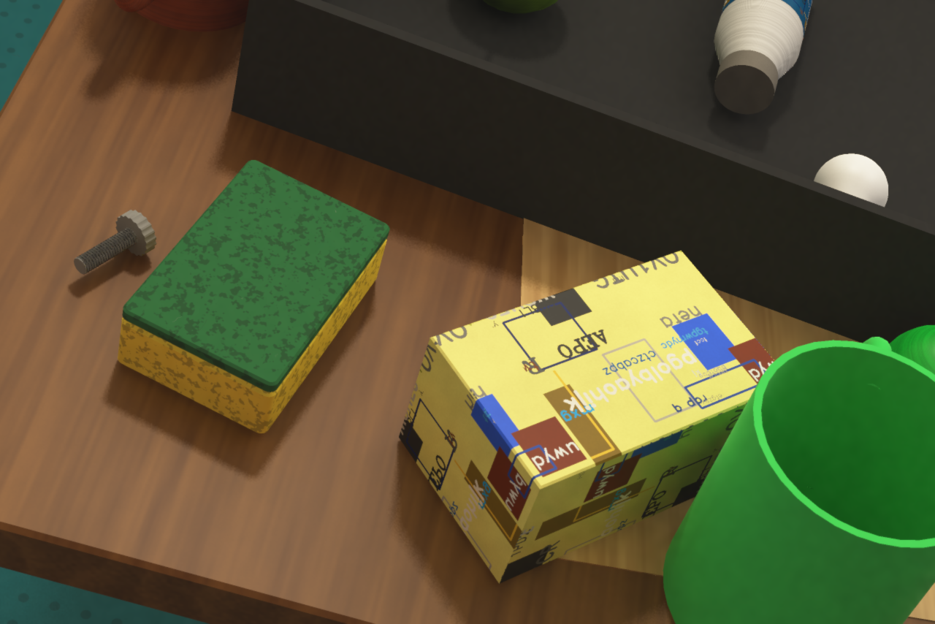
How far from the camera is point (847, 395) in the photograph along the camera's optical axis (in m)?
0.660

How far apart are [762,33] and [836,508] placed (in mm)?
273

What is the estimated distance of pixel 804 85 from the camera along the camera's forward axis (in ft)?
2.986

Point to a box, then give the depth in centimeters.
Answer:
[581,411], 64.5 centimeters

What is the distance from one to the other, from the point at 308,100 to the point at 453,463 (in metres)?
0.208

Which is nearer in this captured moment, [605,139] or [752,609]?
[752,609]

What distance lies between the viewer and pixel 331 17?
75.1cm

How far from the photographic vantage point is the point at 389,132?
0.787m

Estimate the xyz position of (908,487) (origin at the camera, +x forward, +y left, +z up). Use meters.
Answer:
(0.667, -0.170, -0.068)

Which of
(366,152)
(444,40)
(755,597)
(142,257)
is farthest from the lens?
(444,40)

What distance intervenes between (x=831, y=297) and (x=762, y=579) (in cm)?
20.2

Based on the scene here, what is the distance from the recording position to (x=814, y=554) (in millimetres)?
595

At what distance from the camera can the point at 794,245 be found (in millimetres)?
767

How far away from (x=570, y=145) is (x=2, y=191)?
0.247 meters

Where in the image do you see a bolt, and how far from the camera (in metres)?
(126, 238), 0.722 metres

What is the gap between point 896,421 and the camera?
65.9cm

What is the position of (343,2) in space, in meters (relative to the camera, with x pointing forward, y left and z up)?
(0.871, 0.062, 0.156)

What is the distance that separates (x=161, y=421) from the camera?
68.0cm

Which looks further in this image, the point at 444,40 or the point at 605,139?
the point at 444,40
